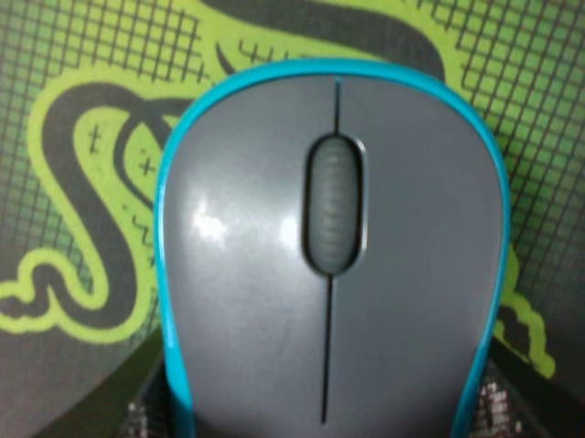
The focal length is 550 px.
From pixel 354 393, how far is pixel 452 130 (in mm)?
48

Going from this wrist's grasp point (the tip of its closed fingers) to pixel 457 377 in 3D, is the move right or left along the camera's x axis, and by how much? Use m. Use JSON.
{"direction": "right", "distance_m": 0.024}

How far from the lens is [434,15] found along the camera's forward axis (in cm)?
12.1

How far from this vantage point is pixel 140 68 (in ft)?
0.427

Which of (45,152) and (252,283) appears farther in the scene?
(45,152)

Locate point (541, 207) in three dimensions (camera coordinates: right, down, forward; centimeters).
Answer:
(5.7, -0.3, 12.7)

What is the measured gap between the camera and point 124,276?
0.140 m

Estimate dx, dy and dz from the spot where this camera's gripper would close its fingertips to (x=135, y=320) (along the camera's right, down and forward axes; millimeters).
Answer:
(-45, -5, 23)

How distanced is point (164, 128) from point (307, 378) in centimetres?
7.0

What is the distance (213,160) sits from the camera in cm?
9.3

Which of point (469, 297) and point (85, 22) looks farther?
point (85, 22)

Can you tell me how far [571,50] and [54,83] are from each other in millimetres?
118

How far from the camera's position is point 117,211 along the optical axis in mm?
137

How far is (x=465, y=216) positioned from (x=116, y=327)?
0.094m

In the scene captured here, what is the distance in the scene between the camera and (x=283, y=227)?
92 millimetres

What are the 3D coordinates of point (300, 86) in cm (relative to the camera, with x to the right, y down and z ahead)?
(0.2, -2.3, 9.2)

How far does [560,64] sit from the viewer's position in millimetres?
120

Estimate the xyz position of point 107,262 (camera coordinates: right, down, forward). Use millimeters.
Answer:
(-46, 10, 140)

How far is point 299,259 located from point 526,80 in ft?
0.226

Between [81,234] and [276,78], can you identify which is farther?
[81,234]

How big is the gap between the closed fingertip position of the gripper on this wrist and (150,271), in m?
0.048

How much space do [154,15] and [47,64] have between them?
2.9cm

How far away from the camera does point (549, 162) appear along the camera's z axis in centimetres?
12.4

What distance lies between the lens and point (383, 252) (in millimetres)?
93

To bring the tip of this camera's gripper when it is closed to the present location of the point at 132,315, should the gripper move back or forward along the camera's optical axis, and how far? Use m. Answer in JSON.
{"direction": "forward", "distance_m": 0.023}
